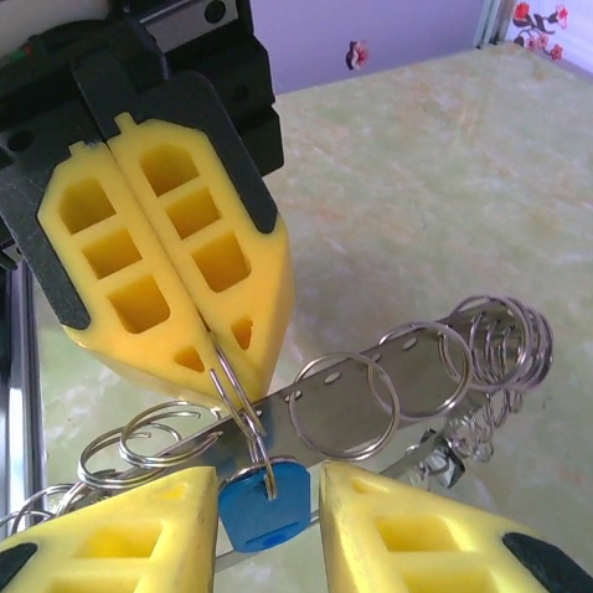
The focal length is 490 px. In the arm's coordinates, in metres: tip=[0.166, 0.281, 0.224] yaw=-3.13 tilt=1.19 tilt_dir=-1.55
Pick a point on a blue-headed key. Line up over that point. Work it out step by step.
Blue-headed key: at (262, 521)
Spot straight below the gripper: (271, 520)
Offset right in the picture ≈ -0.003 m
Offset up in the picture ≈ 0.002 m
Picture right, in the arm's axes = (cos(yaw), sin(yaw)) = (cos(-3.13), sin(-3.13)) = (-1.000, -0.012)
Picture up, in the arm's axes = (-sin(yaw), cos(yaw)) = (0.012, -1.000)
Move = offset right · picture right + offset up · picture up = -0.003 · (-1.000, -0.012) + 0.002 · (0.012, -1.000) = (0.003, -0.002) m
New position = tip + move = (0.166, 0.281) + (0.003, -0.002) = (0.169, 0.279) m
Length of the move = √(0.003² + (-0.002)²) = 0.004 m
Lined up before moving (within 0.02 m)? 0.004 < 0.02, so yes
